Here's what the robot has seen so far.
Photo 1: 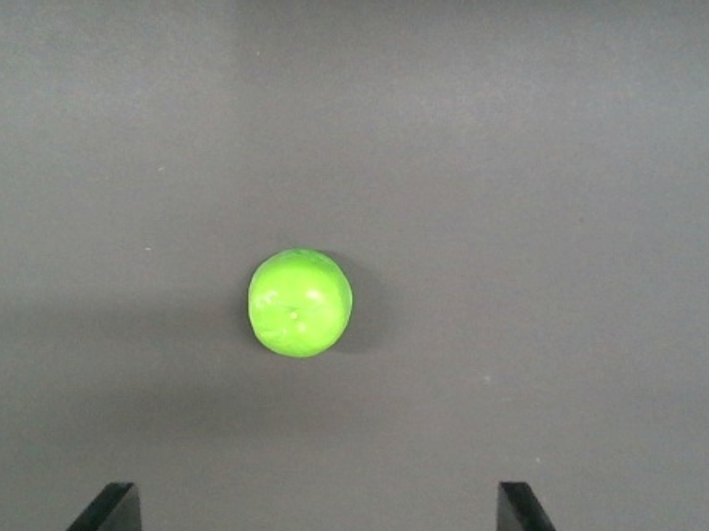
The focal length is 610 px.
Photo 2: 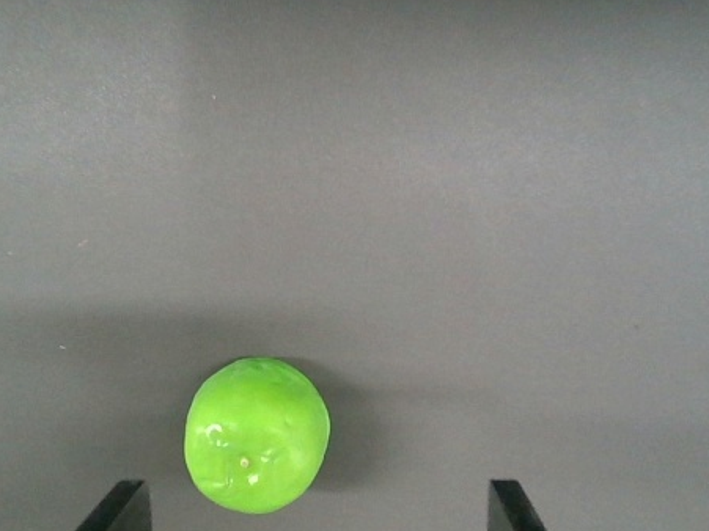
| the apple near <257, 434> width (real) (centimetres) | 7.3 |
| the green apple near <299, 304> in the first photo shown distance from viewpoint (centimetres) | 41.4 |
